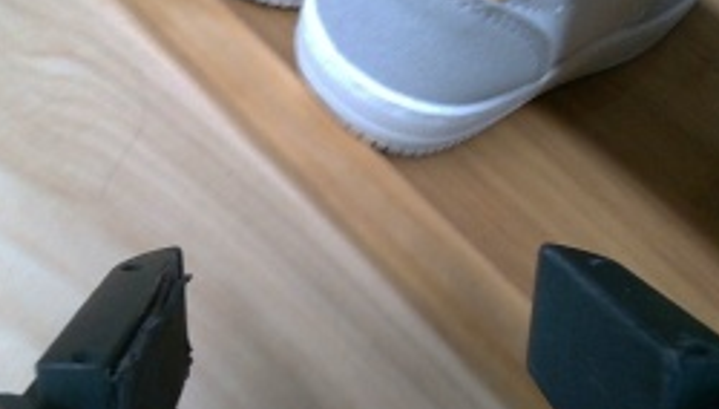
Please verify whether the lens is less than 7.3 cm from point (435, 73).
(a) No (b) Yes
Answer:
(a)
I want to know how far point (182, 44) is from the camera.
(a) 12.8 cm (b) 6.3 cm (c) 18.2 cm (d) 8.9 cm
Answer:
(c)
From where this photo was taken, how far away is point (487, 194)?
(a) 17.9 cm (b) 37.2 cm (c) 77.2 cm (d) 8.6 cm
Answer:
(a)
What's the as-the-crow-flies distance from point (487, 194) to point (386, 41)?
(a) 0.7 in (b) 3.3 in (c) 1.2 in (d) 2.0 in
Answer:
(d)
